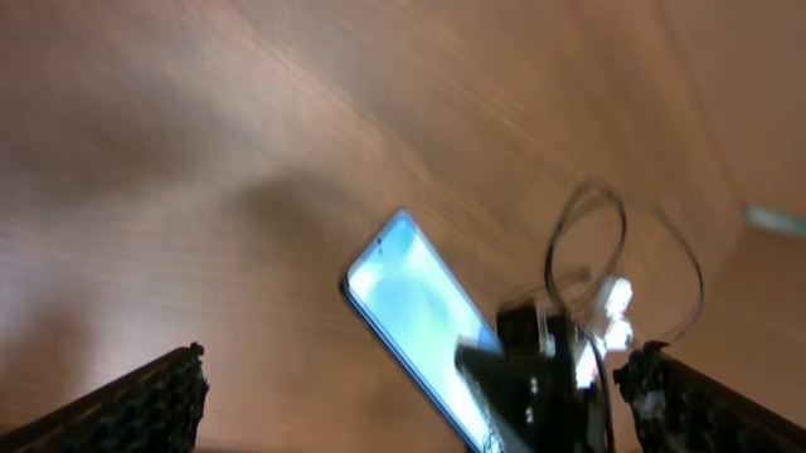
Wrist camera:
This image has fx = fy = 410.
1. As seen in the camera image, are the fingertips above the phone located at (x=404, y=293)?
No.
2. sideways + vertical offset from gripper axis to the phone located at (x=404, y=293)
0.1 cm to the right, 6.9 cm down.
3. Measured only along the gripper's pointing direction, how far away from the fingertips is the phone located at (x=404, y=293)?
12.9 cm.
